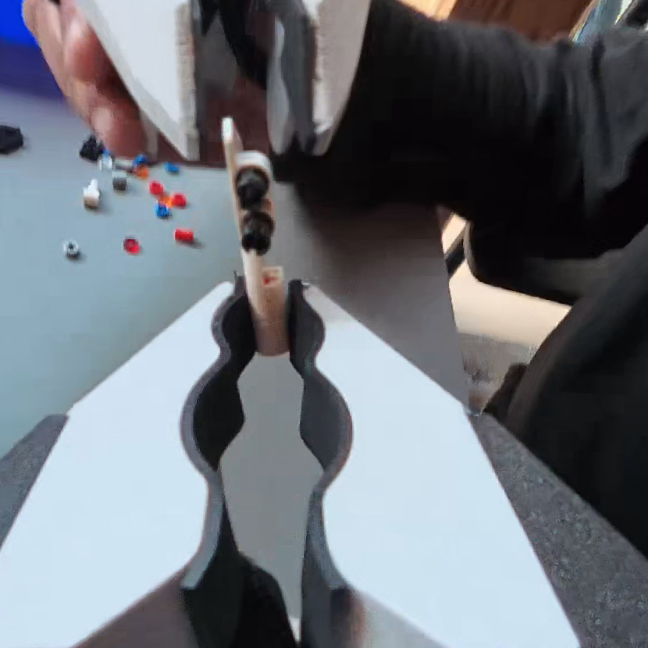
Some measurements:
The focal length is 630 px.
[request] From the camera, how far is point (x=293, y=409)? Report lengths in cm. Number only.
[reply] 30.3
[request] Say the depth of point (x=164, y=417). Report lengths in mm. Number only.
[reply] 93
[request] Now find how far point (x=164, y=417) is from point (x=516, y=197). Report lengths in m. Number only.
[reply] 0.367
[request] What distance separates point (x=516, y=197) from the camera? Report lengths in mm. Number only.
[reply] 418
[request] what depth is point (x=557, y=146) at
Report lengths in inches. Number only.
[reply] 16.0
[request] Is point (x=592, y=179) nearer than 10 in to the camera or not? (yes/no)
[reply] No.
